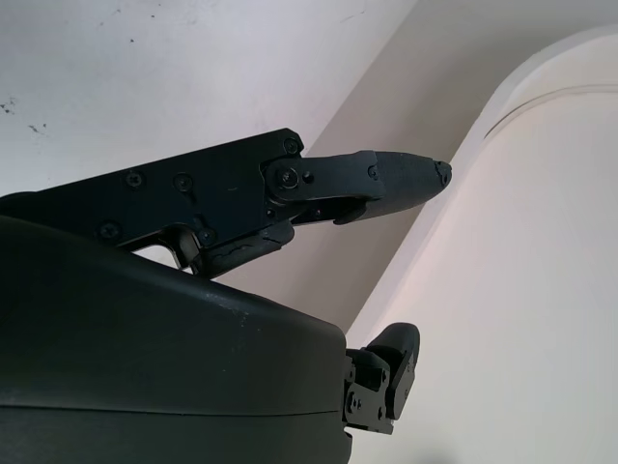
Query: Estimate how far pixel 511,219 lies from pixel 398,311 in the physical scene. No need to be exact. Reply in plain English.
Result: 39 cm
Query: Is the gap between the camera and pixel 585,129 smaller than 300 cm? Answer yes or no.
Result: Yes.
Query: Is it pixel 183,135 or pixel 536,145 that's closer to the camera? Reply in plain English.
Result: Pixel 183,135 sits closer.
